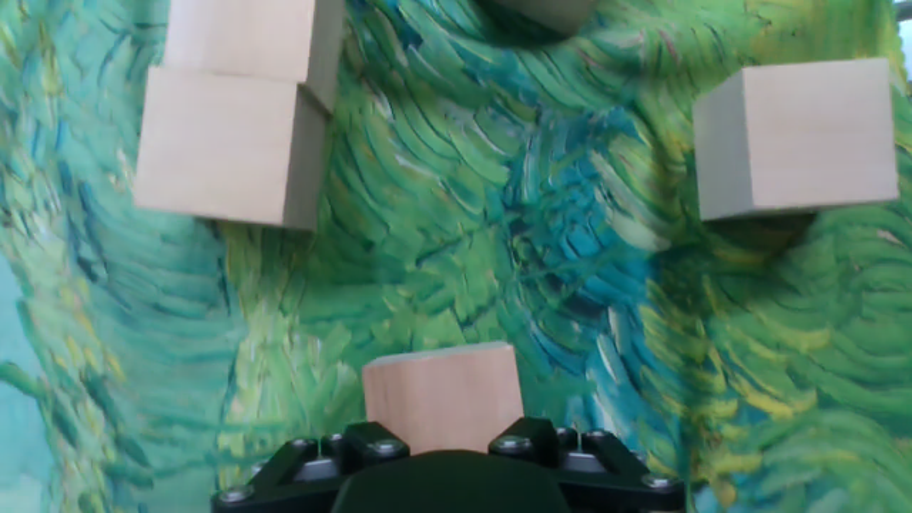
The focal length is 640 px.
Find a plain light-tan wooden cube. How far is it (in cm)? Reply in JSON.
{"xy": [793, 123], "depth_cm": 26.4}
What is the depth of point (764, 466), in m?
0.318
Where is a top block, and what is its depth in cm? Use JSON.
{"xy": [267, 40], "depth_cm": 26.1}
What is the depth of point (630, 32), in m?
0.303
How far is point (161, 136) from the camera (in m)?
0.260
